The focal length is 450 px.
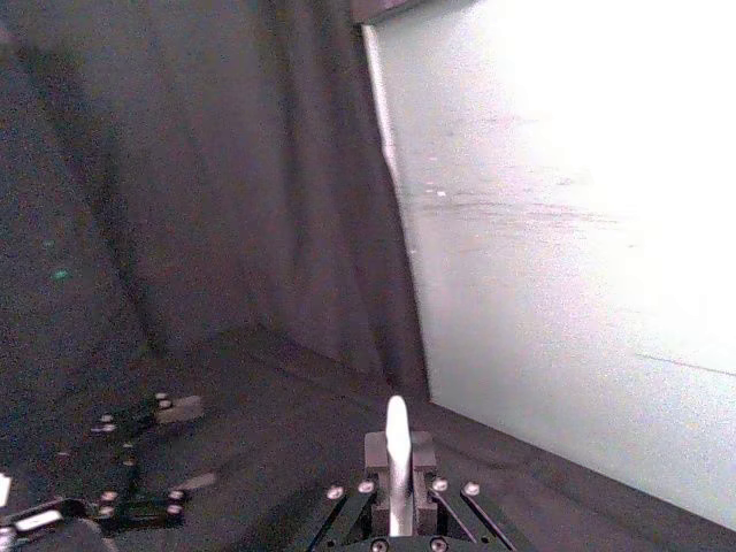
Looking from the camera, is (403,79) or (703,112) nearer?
(703,112)

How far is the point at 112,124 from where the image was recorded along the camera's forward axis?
2.175 ft

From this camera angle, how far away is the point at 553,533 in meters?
0.341

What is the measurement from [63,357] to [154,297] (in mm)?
158

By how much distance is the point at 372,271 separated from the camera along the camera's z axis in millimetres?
871

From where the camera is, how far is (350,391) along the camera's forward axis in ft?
1.873

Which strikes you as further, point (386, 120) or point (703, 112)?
point (386, 120)

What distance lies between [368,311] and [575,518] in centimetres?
58.8

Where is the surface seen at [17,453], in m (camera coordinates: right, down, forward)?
(-0.467, 0.236, 0.599)

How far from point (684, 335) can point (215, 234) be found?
71.8cm

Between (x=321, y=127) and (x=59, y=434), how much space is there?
2.008ft

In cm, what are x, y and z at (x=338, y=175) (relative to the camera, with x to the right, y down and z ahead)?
(-5.2, -18.2, 81.5)

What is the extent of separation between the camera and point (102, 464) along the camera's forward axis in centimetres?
32.0

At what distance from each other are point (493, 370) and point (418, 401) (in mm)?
362

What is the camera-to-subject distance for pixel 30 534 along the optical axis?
0.303 m

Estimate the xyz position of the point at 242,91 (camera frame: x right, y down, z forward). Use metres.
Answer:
(-0.204, -0.301, 0.733)

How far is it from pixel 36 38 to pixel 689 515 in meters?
0.878

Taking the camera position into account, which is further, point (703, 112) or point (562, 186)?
point (562, 186)

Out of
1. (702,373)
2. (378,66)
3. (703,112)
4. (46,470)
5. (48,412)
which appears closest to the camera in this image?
(46,470)

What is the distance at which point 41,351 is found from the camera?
67.7 centimetres

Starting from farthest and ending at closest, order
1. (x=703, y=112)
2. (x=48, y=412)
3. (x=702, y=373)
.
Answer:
(x=48, y=412) → (x=702, y=373) → (x=703, y=112)

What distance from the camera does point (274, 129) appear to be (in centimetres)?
76.7

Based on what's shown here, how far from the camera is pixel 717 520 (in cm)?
63.4
